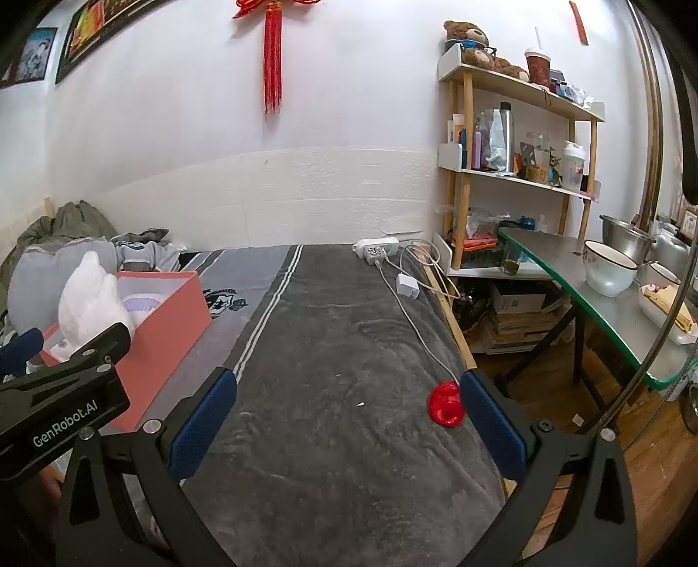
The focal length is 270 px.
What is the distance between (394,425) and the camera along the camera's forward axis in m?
0.335

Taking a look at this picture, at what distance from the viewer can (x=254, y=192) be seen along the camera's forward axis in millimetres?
850

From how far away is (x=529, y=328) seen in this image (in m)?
0.864

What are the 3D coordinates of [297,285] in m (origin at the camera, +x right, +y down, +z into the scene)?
(-0.122, -0.008, 0.682)

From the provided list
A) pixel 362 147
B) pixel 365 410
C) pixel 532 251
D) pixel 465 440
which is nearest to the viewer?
pixel 465 440

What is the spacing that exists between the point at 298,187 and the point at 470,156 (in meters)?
0.552

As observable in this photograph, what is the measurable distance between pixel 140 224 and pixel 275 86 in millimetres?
798

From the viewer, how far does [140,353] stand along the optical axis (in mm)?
319

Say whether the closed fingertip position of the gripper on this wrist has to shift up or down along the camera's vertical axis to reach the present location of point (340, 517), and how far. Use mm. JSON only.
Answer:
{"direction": "down", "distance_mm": 223}

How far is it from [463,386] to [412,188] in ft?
2.799

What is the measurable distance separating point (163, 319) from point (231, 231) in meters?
0.612

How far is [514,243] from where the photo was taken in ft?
1.844

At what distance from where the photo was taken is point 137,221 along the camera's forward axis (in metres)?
0.878

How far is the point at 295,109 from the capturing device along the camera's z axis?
710 millimetres

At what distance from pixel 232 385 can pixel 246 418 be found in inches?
12.01

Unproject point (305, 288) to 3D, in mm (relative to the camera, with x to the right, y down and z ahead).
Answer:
(-99, 2, 667)

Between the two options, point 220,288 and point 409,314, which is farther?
point 220,288

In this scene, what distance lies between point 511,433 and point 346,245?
859 millimetres

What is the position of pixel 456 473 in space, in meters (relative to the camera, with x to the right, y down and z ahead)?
(0.140, 0.233, 0.256)

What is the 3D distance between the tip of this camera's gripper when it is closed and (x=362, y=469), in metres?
0.240

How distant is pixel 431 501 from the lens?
0.228m

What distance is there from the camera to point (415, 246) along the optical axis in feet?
2.955

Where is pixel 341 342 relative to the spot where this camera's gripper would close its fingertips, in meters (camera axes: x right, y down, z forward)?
(-0.007, 0.065, 0.370)

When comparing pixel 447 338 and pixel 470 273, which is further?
pixel 470 273

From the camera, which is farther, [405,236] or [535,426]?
[405,236]

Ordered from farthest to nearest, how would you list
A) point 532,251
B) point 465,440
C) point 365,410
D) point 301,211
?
point 301,211, point 532,251, point 365,410, point 465,440

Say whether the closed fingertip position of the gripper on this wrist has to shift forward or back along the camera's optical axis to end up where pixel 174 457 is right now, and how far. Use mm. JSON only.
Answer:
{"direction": "back", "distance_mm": 71}
